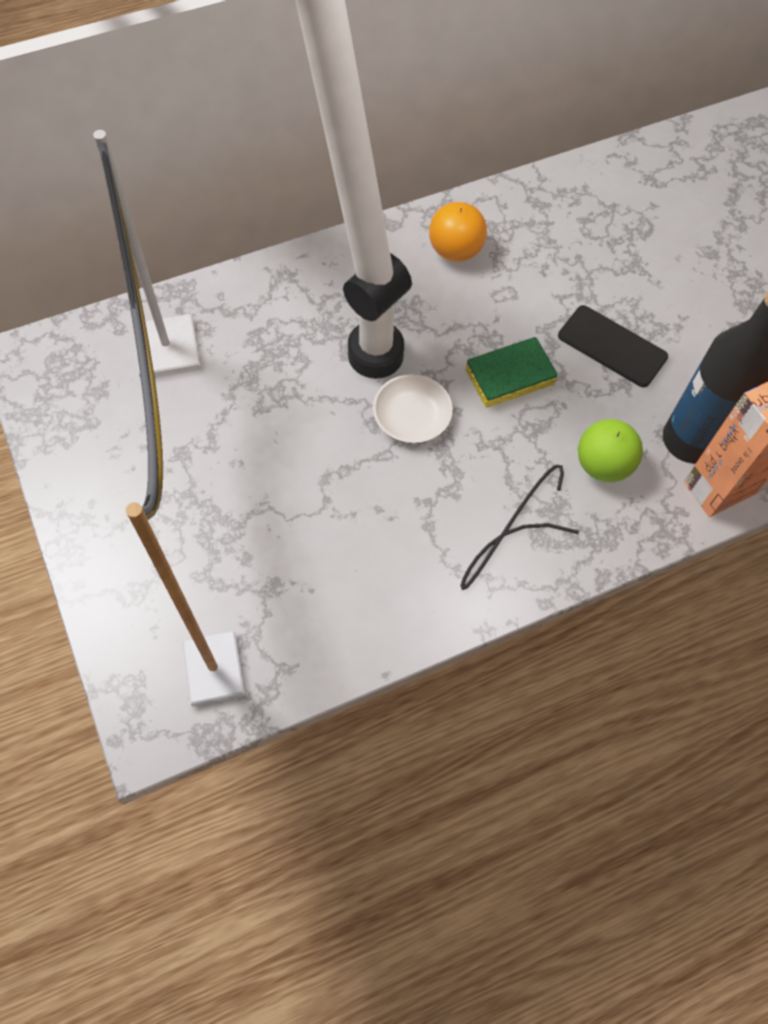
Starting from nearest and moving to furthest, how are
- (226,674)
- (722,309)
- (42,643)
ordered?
(226,674), (722,309), (42,643)

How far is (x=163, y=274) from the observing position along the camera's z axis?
1.487 meters

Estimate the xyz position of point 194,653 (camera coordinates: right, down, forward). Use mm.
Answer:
(-216, 161, 1072)

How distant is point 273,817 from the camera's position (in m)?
1.836

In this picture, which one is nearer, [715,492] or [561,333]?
[715,492]

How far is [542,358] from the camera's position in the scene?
124.6 cm

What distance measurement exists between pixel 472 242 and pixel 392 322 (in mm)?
200

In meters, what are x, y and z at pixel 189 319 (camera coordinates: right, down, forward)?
(-0.263, -0.260, 1.272)

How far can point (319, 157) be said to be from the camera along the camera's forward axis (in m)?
1.412

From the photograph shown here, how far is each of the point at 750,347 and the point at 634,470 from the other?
0.211 m

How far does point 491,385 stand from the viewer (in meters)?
1.226

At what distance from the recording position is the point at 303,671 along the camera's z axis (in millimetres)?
1081

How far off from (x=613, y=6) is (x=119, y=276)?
846mm

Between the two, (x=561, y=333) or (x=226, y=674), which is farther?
(x=561, y=333)

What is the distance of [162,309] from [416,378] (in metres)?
0.368

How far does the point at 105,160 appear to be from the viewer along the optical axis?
3.099ft

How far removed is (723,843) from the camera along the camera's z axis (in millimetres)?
1834
